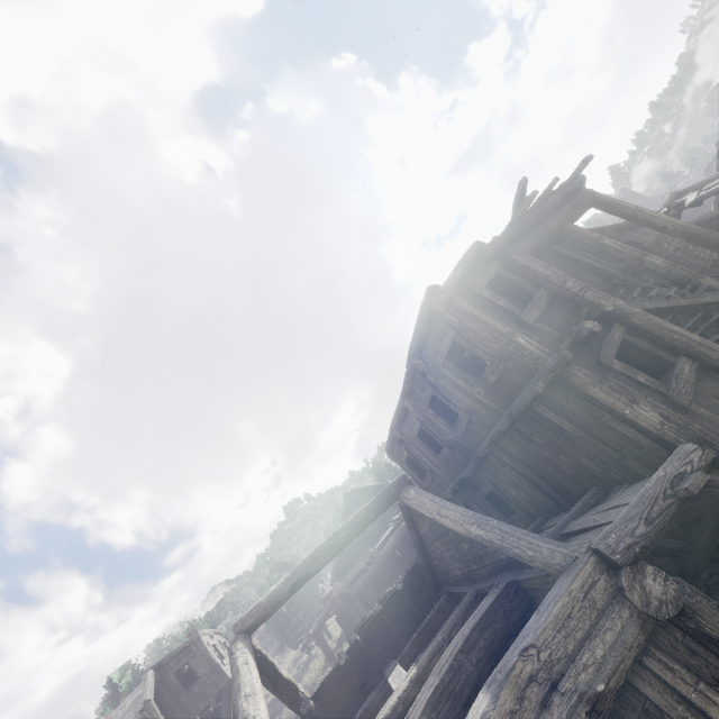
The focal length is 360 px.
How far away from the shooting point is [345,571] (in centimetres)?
2009

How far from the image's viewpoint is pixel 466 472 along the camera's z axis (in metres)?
10.9

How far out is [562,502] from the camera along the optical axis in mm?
8430

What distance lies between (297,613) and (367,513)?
107ft

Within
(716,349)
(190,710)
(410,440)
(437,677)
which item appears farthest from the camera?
(190,710)

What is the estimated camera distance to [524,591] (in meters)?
6.00

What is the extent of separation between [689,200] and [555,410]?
16.0 m

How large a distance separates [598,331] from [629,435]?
1922 millimetres

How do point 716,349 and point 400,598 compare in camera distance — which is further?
point 400,598

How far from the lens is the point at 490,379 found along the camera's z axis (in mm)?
7988

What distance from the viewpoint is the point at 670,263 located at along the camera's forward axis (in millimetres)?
8414

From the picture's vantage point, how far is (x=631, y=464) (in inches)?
264

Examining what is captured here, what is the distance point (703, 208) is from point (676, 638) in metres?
58.3

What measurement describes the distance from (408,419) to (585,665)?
8589 mm

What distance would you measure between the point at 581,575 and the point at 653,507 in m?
1.39

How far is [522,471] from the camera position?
9.05m

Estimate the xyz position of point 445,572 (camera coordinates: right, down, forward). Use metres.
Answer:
(2.30, 5.70, 9.62)

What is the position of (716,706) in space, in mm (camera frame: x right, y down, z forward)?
(3519, 3419, 3547)

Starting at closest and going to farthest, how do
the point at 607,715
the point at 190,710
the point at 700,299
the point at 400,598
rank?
the point at 607,715 → the point at 700,299 → the point at 400,598 → the point at 190,710

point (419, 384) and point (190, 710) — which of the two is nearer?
point (419, 384)

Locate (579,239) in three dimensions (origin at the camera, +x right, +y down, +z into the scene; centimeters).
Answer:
(567, -309, 927)

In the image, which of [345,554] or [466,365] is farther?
[345,554]

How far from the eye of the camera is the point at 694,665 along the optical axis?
378 centimetres
